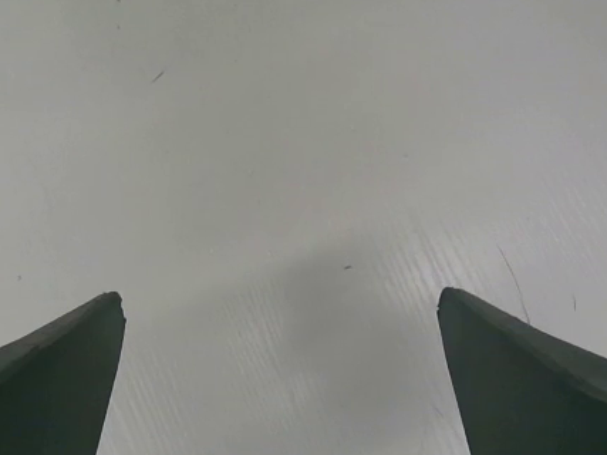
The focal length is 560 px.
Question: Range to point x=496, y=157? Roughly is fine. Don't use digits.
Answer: Thirty-three centimetres

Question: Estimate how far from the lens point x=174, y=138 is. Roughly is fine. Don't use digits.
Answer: Thirty-six centimetres

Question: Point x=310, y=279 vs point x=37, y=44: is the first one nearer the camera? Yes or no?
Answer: Yes

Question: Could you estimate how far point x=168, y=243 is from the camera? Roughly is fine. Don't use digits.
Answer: Thirty-five centimetres

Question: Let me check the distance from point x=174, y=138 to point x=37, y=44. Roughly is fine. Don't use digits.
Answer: Thirteen centimetres

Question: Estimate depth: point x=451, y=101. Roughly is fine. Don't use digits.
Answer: Thirty-four centimetres

